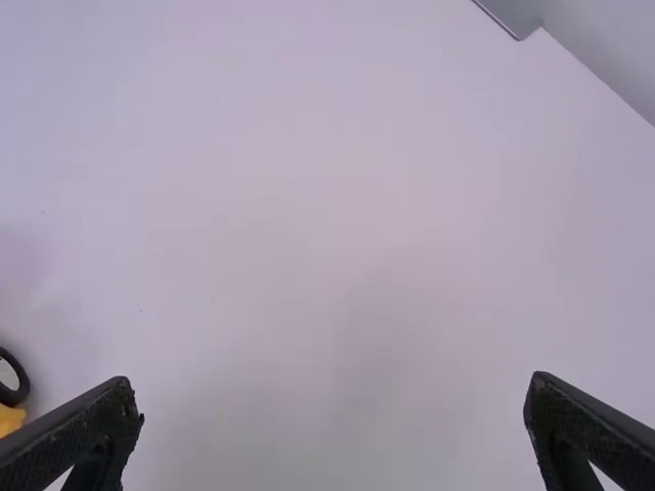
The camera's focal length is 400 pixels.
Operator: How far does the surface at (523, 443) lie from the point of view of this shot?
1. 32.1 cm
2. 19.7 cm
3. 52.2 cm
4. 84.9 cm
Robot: 2.
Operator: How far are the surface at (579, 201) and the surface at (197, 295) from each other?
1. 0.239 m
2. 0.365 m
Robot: 1.
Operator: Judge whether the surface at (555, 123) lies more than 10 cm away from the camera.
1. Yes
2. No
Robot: 1.
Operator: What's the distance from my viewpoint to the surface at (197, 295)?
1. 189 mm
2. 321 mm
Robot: 1.
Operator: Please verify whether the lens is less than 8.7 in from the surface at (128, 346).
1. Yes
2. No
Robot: 1.
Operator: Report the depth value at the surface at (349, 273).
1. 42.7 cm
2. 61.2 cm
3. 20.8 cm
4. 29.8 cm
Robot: 3.
